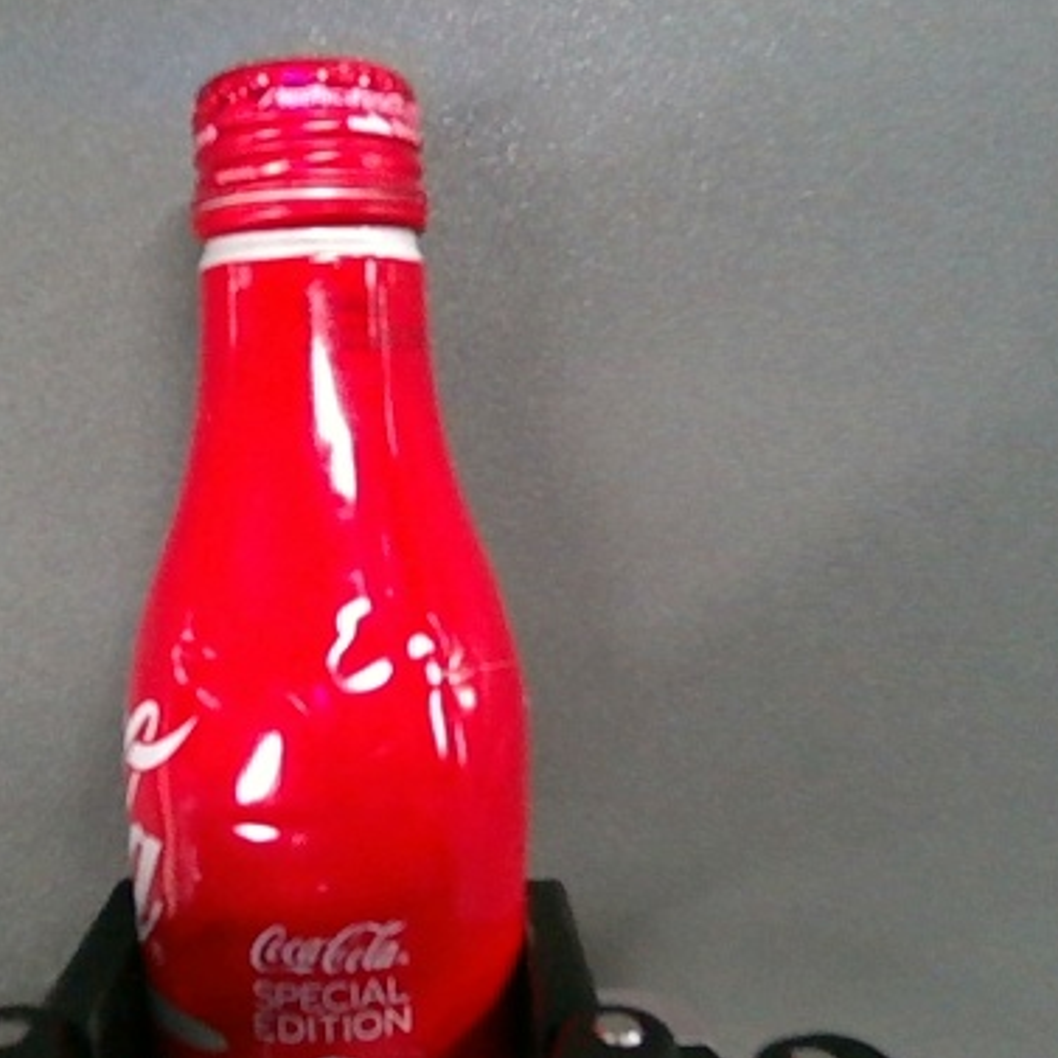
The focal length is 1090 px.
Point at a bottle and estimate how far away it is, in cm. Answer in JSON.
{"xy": [329, 700], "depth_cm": 11.6}
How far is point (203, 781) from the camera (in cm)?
11.9
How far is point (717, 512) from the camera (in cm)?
16.5
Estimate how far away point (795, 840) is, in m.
0.174
